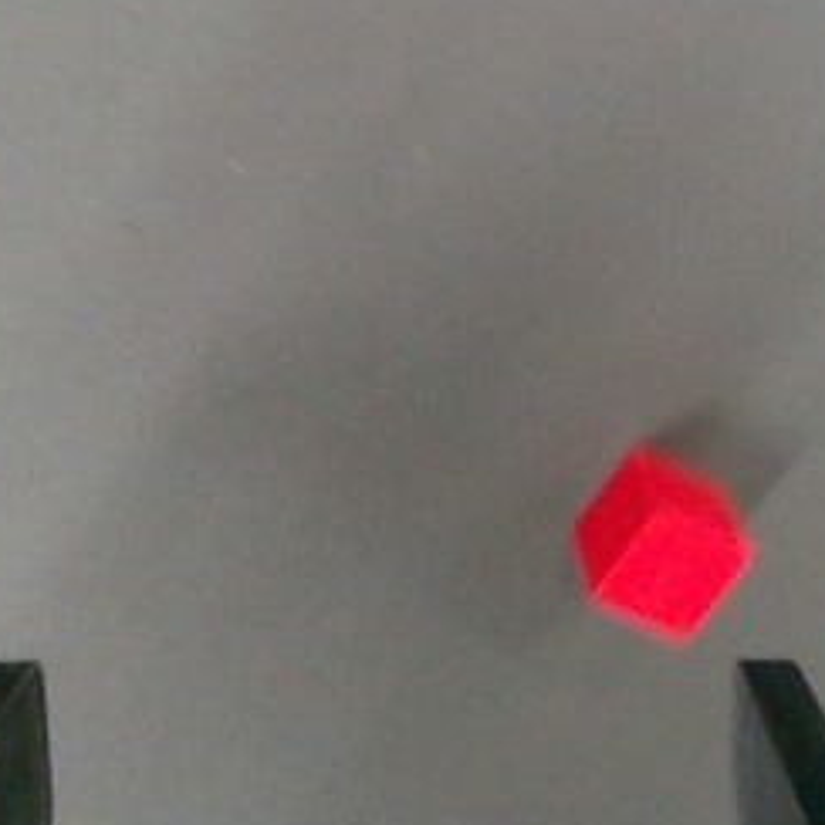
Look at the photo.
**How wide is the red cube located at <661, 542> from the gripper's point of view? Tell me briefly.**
Probably around 1.8 in.

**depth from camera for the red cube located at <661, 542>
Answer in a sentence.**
The camera is 14.4 in from the red cube located at <661, 542>.

